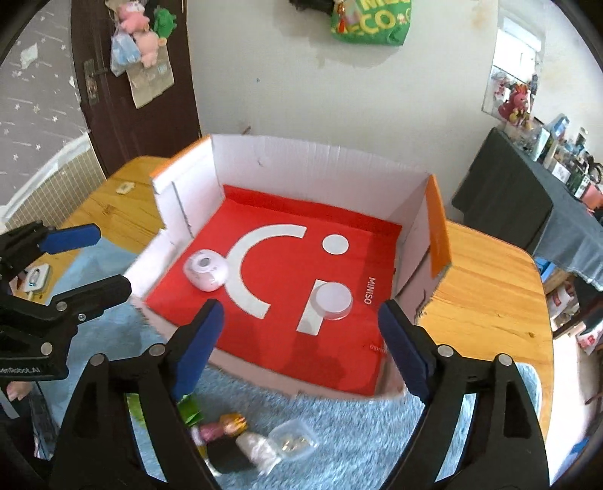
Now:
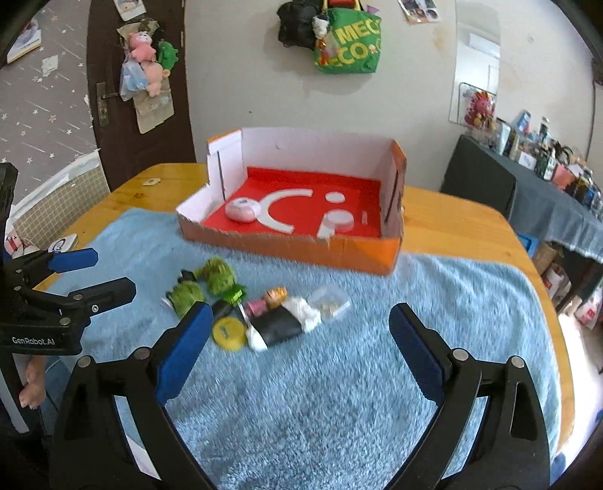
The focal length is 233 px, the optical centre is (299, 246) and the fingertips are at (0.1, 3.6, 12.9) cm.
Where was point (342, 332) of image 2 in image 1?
[302, 471]
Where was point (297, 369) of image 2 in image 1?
out of view
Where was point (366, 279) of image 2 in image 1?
[349, 404]
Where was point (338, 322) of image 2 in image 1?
[301, 461]
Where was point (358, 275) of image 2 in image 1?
[340, 399]
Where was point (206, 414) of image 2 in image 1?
out of view
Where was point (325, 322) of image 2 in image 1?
[285, 460]
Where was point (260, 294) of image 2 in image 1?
[216, 416]
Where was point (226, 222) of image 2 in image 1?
[185, 286]
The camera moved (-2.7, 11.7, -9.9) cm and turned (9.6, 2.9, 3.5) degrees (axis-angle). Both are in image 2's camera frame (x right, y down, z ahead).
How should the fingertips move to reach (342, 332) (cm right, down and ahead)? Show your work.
In image 1: (302, 471)
Lens distortion: too large to triangulate
Estimated depth ~ 19.6 cm
Right of the camera ~ 3.9 cm
Down from the camera ~ 7.7 cm
From the fingertips = (right, down, depth) - fingertips = (3.9, 7.7, 19.6) - (0.1, 3.6, 12.9) = (3.8, 4.1, 6.7) cm
Would the fingertips close on that exact spot? no
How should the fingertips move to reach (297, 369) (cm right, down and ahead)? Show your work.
In image 1: out of view, so can't triangulate
Estimated depth ~ 16.9 cm
Right of the camera ~ -0.2 cm
Down from the camera ~ 10.0 cm
From the fingertips = (right, down, depth) - fingertips = (-0.2, 10.0, 16.9) - (0.1, 3.6, 12.9) = (-0.3, 6.4, 4.0) cm
Would the fingertips close on that exact spot? no
